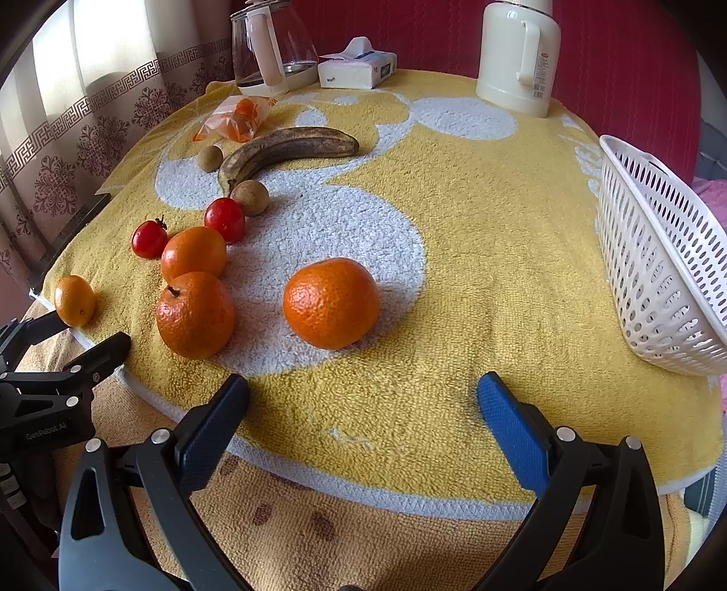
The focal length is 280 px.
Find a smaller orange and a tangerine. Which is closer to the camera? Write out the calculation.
Smaller orange: pixel (195, 249), depth ≈ 12.5 cm
Tangerine: pixel (331, 304), depth ≈ 9.8 cm
Compare the depths: 9.8 < 12.5
Answer: tangerine
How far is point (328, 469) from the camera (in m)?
0.090
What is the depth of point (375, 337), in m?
0.122
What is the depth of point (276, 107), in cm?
30.4
